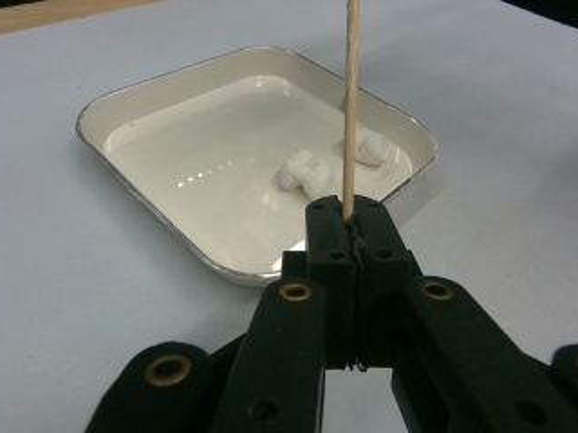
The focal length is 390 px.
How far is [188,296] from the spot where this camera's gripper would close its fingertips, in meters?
0.08

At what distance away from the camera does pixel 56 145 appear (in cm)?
21.6

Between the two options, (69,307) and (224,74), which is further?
(224,74)

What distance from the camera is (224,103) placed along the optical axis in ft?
0.83

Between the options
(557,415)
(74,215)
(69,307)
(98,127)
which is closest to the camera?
(557,415)

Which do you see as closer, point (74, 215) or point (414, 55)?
point (74, 215)

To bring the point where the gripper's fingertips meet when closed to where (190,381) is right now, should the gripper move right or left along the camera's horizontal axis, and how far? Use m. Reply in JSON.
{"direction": "left", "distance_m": 0.028}

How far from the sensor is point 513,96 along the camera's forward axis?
0.30m

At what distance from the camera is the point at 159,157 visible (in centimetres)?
21.4

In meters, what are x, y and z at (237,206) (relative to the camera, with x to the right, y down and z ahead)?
(-0.025, -0.005, 0.195)

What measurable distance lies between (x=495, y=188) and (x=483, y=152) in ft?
0.11

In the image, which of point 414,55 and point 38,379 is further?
point 414,55

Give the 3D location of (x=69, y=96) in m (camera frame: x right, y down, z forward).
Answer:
(-0.136, -0.074, 0.247)

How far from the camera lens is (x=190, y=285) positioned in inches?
6.51

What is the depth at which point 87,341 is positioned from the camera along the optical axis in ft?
0.48

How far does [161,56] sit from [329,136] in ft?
0.47

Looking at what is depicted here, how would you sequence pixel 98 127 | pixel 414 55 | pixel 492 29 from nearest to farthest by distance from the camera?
pixel 98 127 < pixel 414 55 < pixel 492 29

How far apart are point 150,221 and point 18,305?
6.0cm

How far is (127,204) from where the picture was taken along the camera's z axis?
192 millimetres

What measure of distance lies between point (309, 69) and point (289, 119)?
0.04 m

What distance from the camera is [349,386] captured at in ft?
0.47

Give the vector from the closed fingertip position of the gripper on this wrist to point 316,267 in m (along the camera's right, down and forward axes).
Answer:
(-0.009, 0.003, -0.035)

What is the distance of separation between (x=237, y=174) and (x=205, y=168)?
0.058 feet

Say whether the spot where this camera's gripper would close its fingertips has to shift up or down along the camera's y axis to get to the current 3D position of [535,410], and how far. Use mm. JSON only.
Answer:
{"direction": "down", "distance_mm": 16}

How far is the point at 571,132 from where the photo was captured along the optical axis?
270 millimetres

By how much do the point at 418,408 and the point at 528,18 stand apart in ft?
1.59

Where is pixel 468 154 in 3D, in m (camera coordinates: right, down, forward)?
(0.113, -0.039, 0.242)
